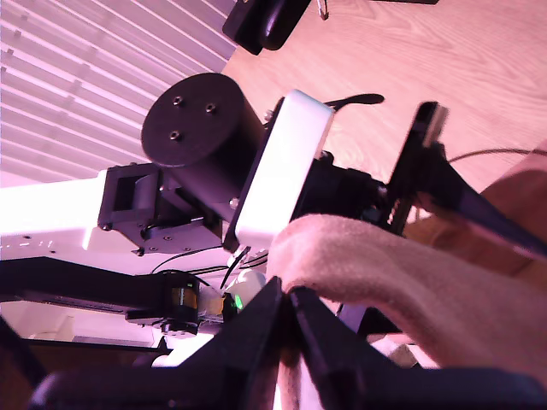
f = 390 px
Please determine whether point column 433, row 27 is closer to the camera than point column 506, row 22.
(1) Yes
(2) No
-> 2
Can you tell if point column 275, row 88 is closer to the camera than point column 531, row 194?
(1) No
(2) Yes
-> 1
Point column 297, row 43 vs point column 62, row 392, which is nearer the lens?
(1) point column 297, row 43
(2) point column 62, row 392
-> 2
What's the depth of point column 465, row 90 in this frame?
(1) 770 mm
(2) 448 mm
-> 2
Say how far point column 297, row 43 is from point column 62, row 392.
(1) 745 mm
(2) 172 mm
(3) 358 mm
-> 1
